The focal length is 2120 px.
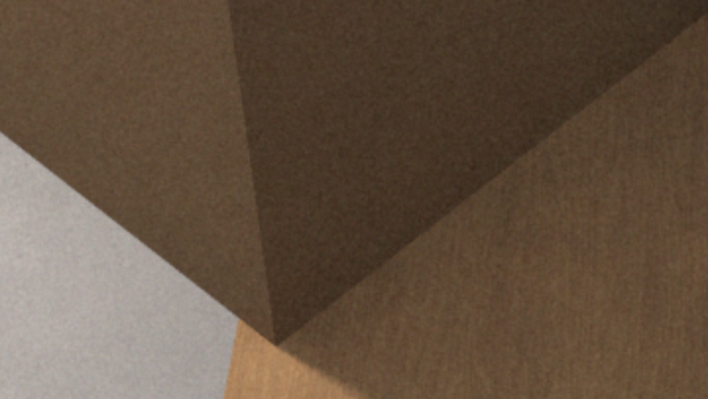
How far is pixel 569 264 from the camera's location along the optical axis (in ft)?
2.323

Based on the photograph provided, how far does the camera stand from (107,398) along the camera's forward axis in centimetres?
68.1

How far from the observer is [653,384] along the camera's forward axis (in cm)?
67.1

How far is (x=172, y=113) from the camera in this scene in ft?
2.133

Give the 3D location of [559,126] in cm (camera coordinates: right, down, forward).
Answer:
(7.3, -2.6, 75.2)

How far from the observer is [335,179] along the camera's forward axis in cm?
66.6

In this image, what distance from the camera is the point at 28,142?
0.754 m

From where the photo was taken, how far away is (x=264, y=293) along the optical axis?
2.212ft

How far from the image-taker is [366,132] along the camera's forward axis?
665 mm

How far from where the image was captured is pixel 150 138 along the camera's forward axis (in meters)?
0.673
